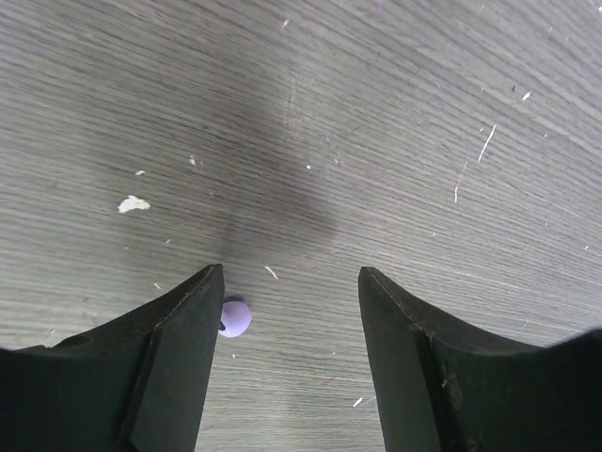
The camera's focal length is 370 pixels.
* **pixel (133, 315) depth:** 3.7 inches
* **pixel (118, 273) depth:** 5.7 inches
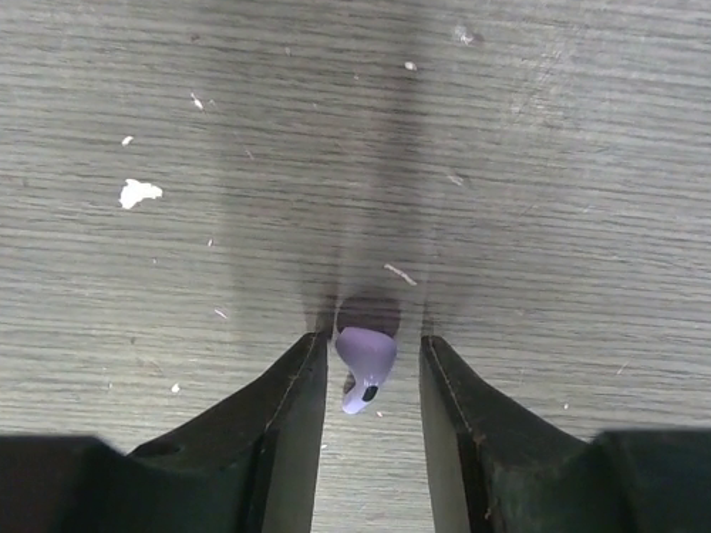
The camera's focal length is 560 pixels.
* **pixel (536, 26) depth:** 4.2 inches
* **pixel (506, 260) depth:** 5.4 inches
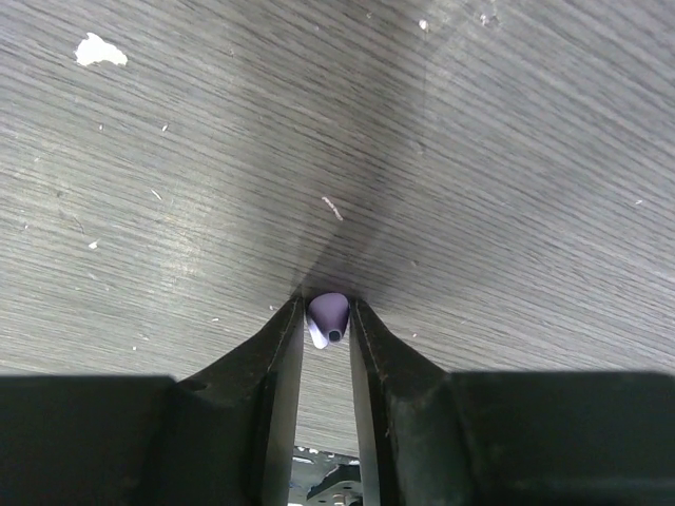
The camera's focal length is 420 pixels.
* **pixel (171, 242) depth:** 5.0 inches
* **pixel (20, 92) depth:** 3.7 inches
